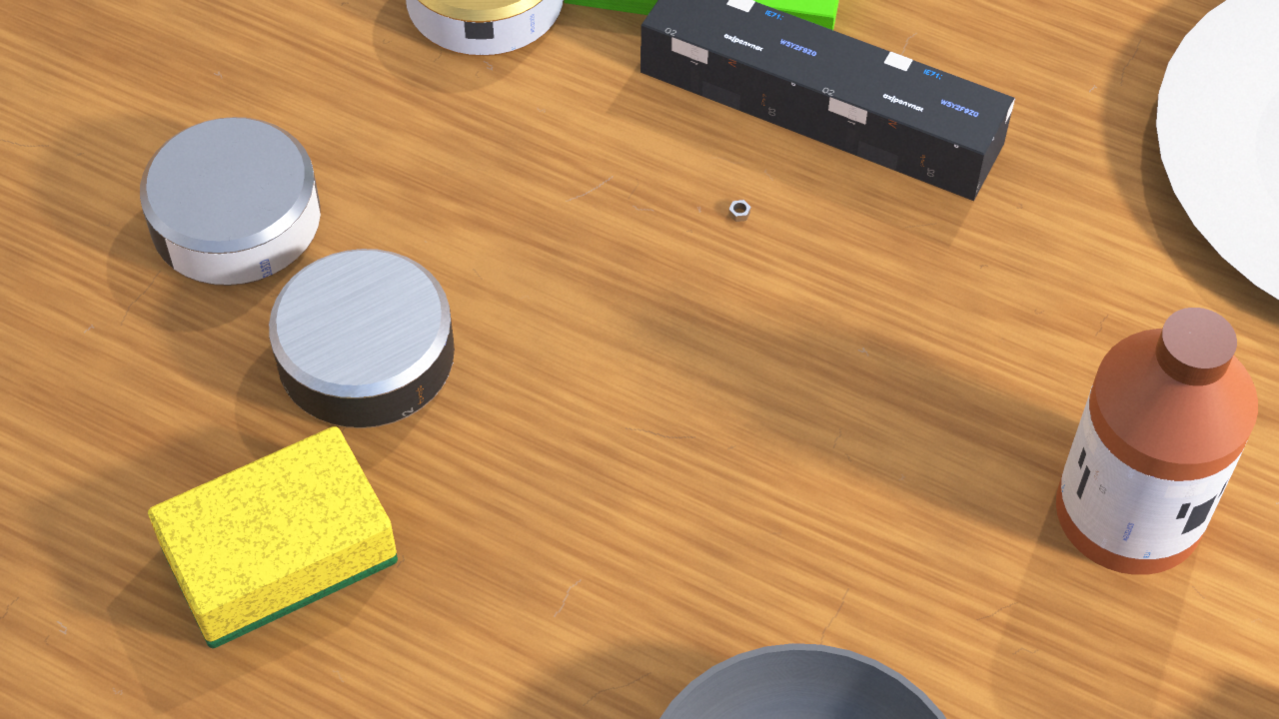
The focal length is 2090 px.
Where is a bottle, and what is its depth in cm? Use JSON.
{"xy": [1157, 444], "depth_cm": 86.2}
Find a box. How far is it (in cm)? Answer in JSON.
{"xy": [829, 88], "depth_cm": 105.3}
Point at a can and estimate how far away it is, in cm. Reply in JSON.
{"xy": [230, 201], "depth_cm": 101.5}
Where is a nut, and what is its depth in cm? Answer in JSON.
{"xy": [739, 206], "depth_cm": 105.6}
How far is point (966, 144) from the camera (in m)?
1.033
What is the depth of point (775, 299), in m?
1.027
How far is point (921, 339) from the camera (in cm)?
101.4
